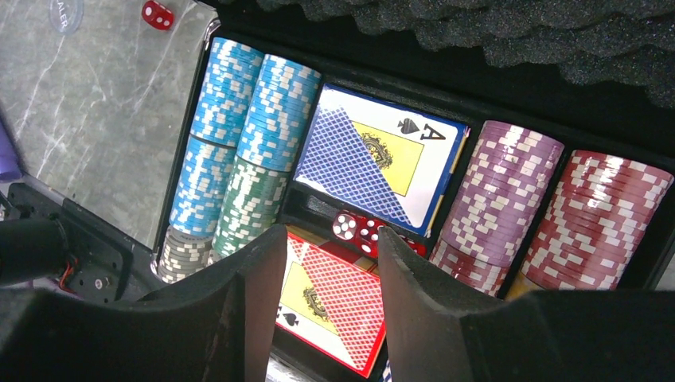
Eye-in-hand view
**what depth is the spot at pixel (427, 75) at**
approx. 7.3 in

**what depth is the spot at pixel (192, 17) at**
approx. 11.6 in

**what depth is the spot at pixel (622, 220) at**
approx. 5.8 in

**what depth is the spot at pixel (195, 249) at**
approx. 9.9 in

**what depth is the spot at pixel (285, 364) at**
approx. 9.6 in

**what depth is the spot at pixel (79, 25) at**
approx. 13.8 in

